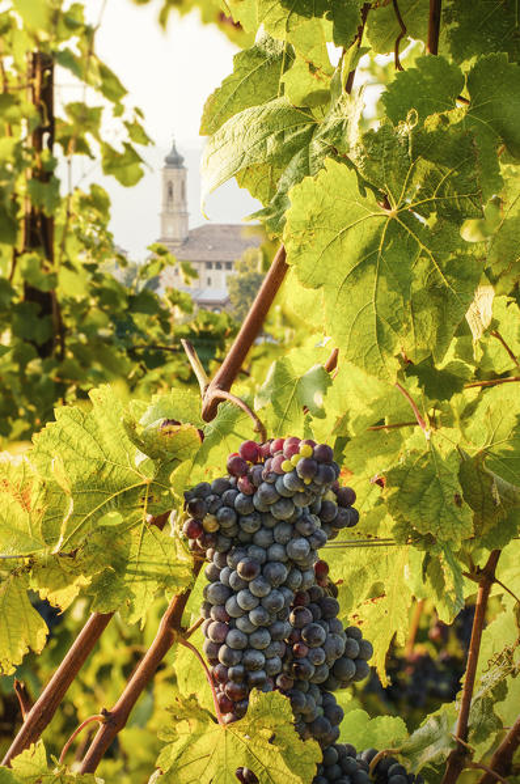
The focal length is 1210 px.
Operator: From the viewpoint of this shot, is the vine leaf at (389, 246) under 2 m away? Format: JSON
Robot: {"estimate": true}
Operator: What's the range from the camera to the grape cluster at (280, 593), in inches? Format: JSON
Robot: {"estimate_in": 30}
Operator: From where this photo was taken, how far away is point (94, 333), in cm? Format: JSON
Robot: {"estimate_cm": 90}
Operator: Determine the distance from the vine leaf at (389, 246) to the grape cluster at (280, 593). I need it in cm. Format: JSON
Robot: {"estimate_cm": 23}
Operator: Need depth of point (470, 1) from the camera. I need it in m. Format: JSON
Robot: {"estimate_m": 0.77}
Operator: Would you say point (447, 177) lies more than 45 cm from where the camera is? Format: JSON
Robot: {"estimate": true}
